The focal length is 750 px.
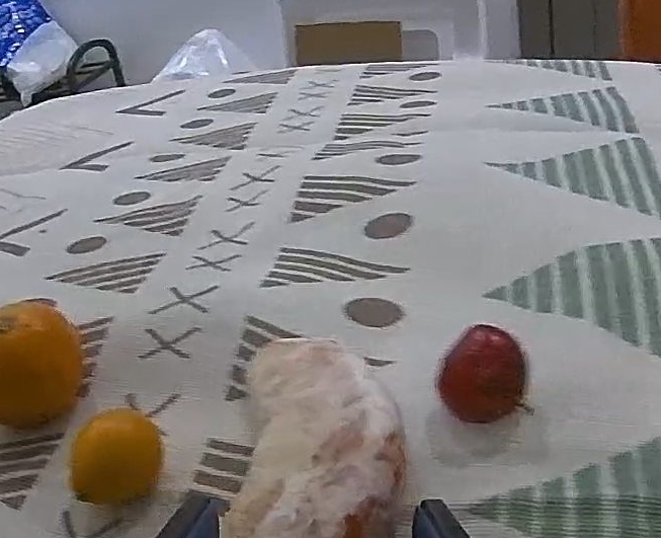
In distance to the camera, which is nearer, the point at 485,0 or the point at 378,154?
the point at 378,154

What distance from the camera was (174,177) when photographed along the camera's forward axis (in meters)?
0.355

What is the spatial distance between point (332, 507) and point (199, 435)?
76 mm

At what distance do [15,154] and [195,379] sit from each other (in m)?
0.292

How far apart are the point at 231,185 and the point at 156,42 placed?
5.292 ft

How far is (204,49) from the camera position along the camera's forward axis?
1.600 meters

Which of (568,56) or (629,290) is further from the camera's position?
(568,56)

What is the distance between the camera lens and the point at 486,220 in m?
0.271

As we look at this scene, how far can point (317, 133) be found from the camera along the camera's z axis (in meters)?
0.379

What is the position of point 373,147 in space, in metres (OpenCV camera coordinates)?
(0.019, -0.055, 0.338)

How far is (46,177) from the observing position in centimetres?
39.3

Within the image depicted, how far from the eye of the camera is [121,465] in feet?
0.593

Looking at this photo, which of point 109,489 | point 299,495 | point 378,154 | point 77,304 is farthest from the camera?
point 378,154

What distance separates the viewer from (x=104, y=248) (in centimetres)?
29.9

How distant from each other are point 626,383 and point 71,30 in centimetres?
193.1

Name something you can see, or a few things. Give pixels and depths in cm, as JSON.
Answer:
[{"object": "small red fruit", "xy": [483, 373], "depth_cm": 18.7}, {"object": "small orange fruit", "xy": [116, 454], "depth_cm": 18.1}]

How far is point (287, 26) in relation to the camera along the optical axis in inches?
65.66

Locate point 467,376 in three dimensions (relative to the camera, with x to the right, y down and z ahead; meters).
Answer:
(0.035, 0.027, 0.188)
